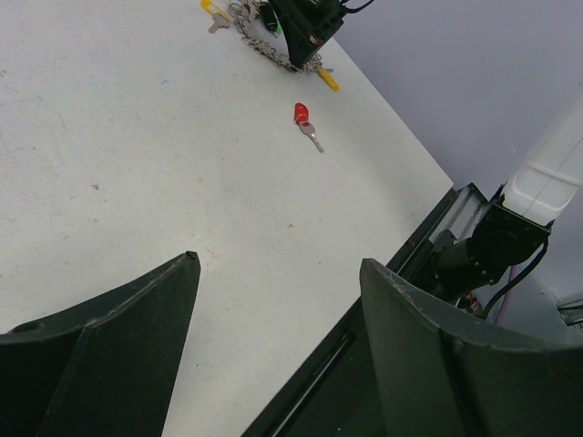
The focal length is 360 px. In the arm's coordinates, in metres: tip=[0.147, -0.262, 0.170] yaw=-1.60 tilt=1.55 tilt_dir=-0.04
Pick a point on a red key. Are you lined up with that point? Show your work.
Red key: at (301, 114)
Spot straight below the gripper: (163, 357)
Offset right in the picture: about 0.108 m
Offset up in the picture: about 0.345 m
Picture right, in the arm's axes = (cos(yaw), sin(yaw)) = (cos(-1.60), sin(-1.60)) = (-0.029, -1.000)
Picture up, in the arm's axes = (-sin(yaw), cos(yaw)) = (1.000, -0.029)
Move = offset right * picture right + offset up * picture up = 0.108 * (-0.029, -1.000) + 0.345 * (1.000, -0.029) = (0.342, -0.118) m
Goal = tip + move = (0.147, -0.262) + (0.342, -0.118) = (0.489, -0.380) m
Length of the move = sqrt(0.342^2 + (-0.118)^2) = 0.362 m
Lined up (within 0.02 m)? 0.362 >= 0.02, so no
